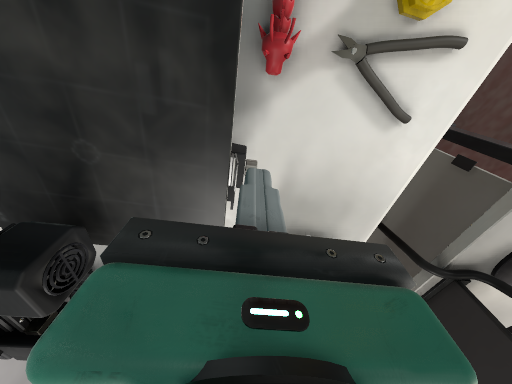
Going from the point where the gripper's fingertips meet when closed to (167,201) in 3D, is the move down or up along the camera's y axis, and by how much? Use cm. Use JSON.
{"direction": "down", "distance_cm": 2.1}

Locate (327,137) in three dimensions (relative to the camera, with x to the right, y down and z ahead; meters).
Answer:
(0.099, -0.075, 0.262)

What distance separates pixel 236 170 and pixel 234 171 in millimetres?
10

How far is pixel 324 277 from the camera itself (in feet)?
0.217

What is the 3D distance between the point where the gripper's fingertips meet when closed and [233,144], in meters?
0.071

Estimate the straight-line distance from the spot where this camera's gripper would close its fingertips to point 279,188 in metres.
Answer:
0.147

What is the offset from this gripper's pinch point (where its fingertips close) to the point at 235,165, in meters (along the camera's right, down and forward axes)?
(-0.019, -0.011, -0.002)

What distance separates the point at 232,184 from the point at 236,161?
2.6cm

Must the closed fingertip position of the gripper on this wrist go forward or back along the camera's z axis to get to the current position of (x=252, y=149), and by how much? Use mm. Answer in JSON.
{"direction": "forward", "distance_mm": 106}

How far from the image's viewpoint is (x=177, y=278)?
56mm

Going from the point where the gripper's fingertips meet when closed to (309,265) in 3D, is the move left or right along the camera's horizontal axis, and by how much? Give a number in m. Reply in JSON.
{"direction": "right", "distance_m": 0.019}

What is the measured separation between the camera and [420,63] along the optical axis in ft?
0.707

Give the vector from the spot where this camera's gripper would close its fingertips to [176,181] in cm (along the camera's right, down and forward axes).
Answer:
(-7.3, 0.2, 0.7)

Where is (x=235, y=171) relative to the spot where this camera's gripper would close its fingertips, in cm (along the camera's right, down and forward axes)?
(-1.8, -0.6, -0.3)

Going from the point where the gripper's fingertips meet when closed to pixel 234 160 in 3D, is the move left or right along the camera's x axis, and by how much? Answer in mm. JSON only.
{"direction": "left", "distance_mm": 19}

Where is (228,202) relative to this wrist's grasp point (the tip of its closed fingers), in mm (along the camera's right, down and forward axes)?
(-48, 30, 157)

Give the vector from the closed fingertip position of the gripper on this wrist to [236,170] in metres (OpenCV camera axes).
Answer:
(-0.017, -0.006, -0.008)

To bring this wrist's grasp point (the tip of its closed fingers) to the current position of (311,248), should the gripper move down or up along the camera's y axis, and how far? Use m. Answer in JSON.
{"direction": "down", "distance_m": 0.034}

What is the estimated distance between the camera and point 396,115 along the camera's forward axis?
9.39 inches
